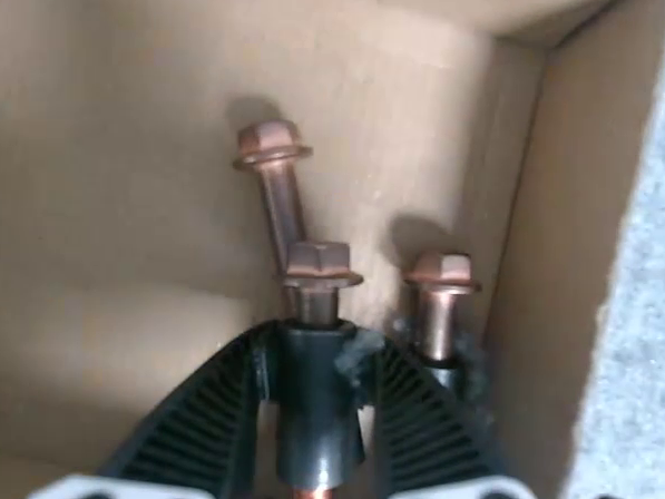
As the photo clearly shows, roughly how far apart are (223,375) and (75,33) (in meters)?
0.093

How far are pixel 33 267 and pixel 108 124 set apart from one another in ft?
0.138

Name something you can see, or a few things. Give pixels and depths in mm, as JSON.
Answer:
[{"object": "cardboard box", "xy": [110, 110], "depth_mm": 128}]

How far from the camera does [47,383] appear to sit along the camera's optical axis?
0.445 ft

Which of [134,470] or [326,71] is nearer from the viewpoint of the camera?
[134,470]

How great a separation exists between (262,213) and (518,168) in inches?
2.81

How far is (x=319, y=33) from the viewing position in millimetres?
128

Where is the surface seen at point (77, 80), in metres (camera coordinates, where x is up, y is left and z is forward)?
(0.042, 0.064, 0.128)

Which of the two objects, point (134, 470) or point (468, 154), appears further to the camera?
point (468, 154)

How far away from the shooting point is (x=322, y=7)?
0.127m

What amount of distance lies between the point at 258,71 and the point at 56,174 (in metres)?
0.058

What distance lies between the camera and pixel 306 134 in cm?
13.2

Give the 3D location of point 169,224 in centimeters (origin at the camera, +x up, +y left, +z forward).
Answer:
(0.7, 4.3, 13.3)

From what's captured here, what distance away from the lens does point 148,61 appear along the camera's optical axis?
0.418 ft

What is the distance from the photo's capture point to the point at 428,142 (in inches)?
5.29

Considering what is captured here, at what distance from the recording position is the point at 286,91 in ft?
0.425

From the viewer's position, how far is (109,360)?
5.36 inches
